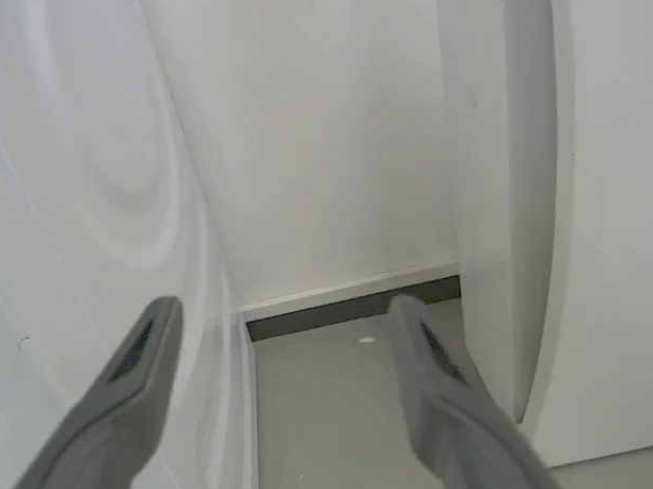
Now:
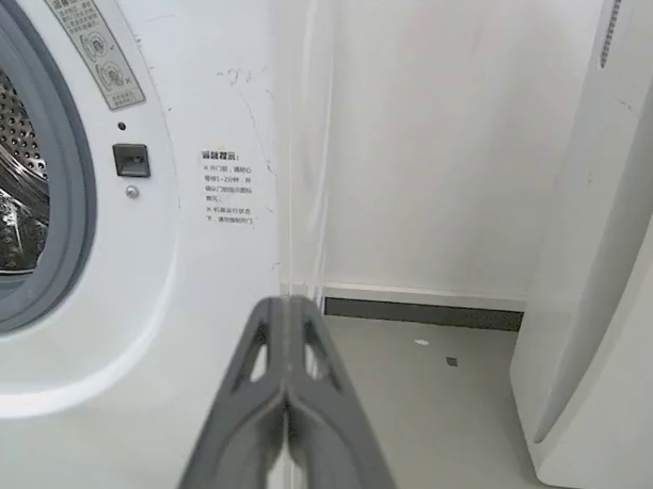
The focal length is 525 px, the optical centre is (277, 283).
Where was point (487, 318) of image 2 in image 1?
[426, 291]
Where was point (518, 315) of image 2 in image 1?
[454, 280]
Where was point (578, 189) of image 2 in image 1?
[466, 116]
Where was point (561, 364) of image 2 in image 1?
[514, 327]
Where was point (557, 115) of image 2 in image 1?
[426, 48]
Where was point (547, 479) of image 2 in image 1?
[542, 462]
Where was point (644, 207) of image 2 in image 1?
[546, 111]
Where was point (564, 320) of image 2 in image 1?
[500, 274]
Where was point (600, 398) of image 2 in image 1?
[569, 356]
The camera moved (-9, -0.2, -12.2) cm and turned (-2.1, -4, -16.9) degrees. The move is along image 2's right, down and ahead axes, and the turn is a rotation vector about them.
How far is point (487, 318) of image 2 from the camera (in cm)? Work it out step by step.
Match in image 1: (426, 291)
Lens distortion: small
Without the rotation = (426, 291) rotated by (2.1, 4, 16.9) degrees = (460, 321)
Parallax in x = 460 − 487 = -27 px
Pixels from centre = 460 − 277 = 183 px
Depth = (focal length × move right − pixels from centre × move ahead) / parallax = (525 × (-9) − 183 × (-12.2)) / (-27) = (-4725 − (-2232.6)) / (-27) = -2492.4 / (-27) = 92.3 cm
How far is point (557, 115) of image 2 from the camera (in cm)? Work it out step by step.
Match in image 1: (426, 48)
Lens distortion: small
Without the rotation = (426, 48) rotated by (2.1, 4, 16.9) degrees = (537, 80)
Parallax in y = 80 − 115 = -35 px
Pixels from centre = 80 − 283 = -203 px
Depth = (focal length × move down − pixels from centre × move ahead) / parallax = (525 × (-0.2) − (-203) × (-12.2)) / (-35) = (-105 − 2476.6) / (-35) = -2581.6 / (-35) = 73.8 cm
